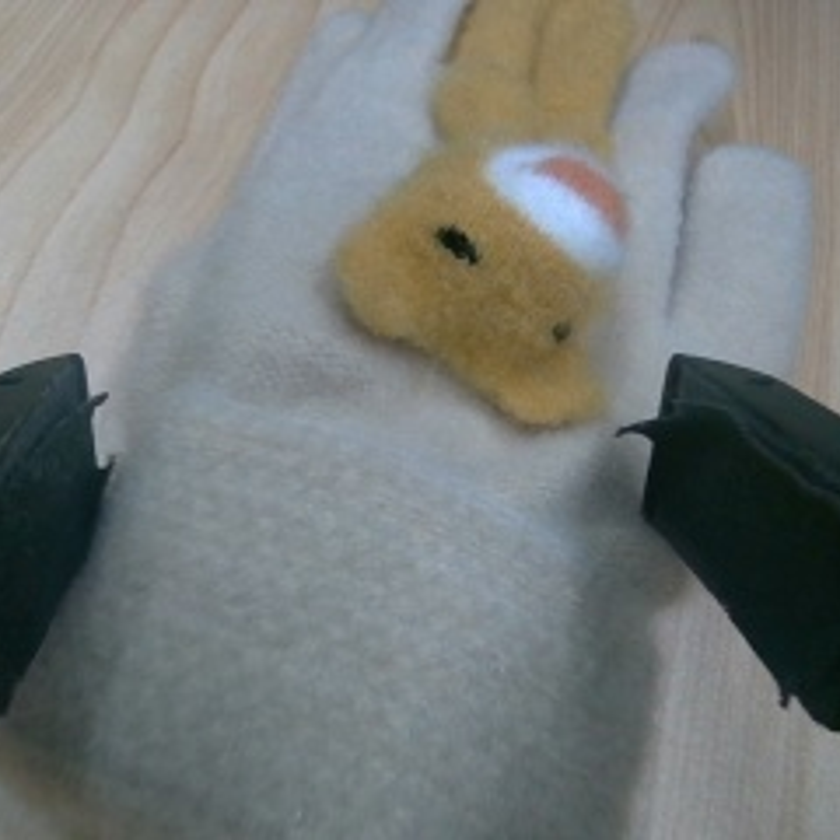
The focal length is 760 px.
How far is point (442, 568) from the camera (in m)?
0.080
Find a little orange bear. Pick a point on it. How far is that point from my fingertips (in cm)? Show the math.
Where the fingertips would meet: at (391, 463), depth ≈ 11.2 cm
Little orange bear: at (498, 264), depth ≈ 9.1 cm
Forward = object depth - fingertip depth = 9.1 - 11.2 = -2.1 cm
Right of the fingertips ≈ 1.1 cm
Down from the fingertips ≈ -2.5 cm
Total distance = √(forward² + right² + down²) = √((-2.1)² + 1.1² + (-2.5)²) = 3.4 cm
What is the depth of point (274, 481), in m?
0.082
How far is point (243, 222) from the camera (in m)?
0.107
